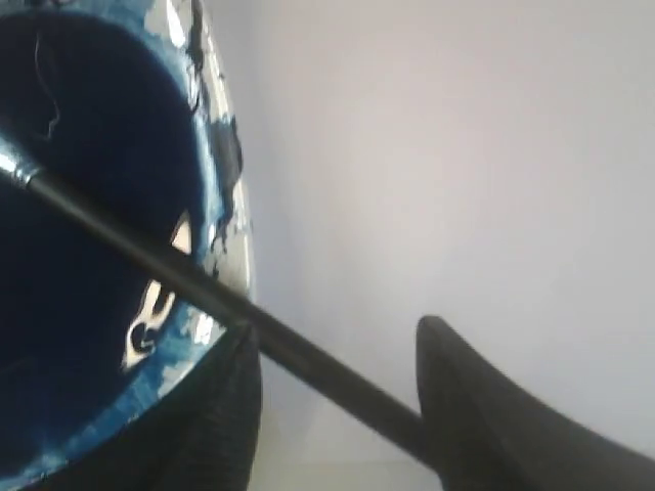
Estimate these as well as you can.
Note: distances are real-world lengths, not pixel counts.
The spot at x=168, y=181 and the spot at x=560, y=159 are 0.155 meters apart.
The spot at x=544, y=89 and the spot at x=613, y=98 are 0.025 meters apart.
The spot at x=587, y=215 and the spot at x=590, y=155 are 0.023 meters apart.
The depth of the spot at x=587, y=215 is 0.185 meters.
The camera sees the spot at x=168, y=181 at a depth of 0.209 meters.
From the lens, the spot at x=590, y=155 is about 0.191 meters away.
